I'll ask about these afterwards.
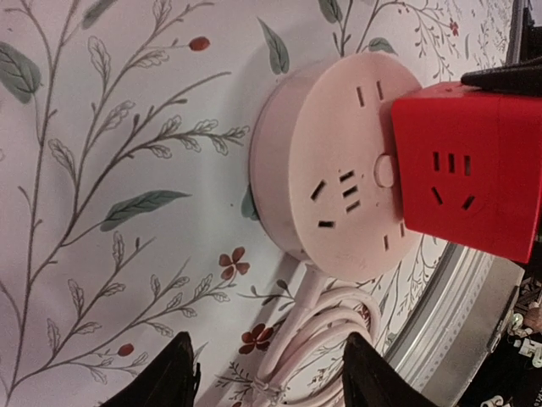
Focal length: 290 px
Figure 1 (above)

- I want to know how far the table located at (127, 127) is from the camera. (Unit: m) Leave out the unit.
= 0.091
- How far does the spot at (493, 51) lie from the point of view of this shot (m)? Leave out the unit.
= 0.233
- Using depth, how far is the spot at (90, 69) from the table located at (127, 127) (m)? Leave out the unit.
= 0.026
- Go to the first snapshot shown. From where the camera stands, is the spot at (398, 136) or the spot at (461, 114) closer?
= spot at (461, 114)
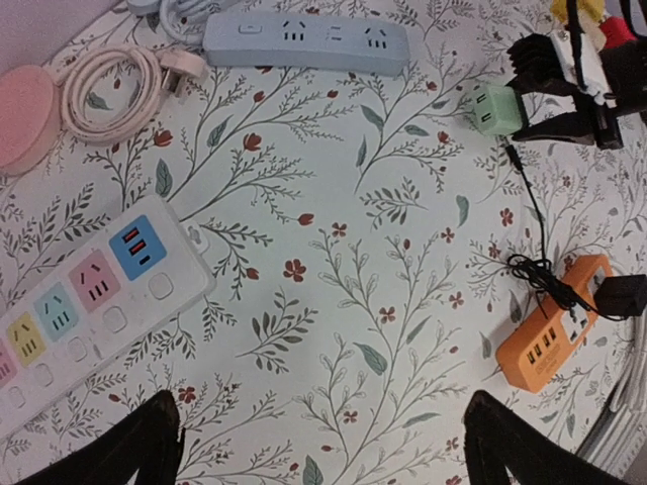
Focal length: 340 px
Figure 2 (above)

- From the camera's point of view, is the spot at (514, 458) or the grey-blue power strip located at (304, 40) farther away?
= grey-blue power strip located at (304, 40)
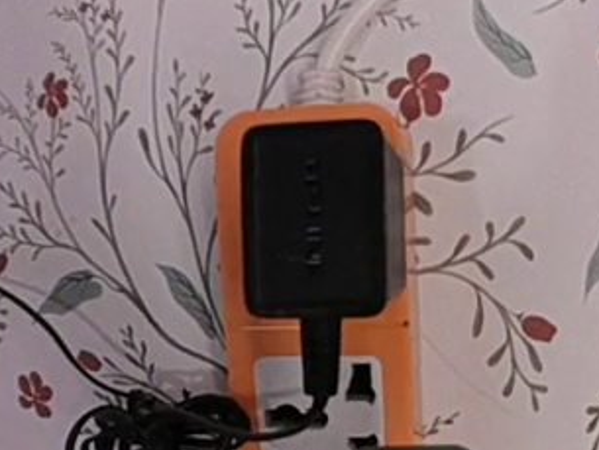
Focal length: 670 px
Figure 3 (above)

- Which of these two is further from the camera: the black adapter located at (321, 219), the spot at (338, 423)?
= spot at (338, 423)
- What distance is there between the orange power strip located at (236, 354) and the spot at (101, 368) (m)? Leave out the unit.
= 0.070
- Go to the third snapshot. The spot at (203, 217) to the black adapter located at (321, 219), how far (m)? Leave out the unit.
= 0.097
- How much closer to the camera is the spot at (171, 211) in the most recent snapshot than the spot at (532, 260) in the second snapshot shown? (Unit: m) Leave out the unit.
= 0.076
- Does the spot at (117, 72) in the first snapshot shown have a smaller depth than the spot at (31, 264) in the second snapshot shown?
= yes
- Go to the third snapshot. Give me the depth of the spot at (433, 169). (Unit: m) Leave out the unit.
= 0.190
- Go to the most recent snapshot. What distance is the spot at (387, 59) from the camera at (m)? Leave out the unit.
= 0.192
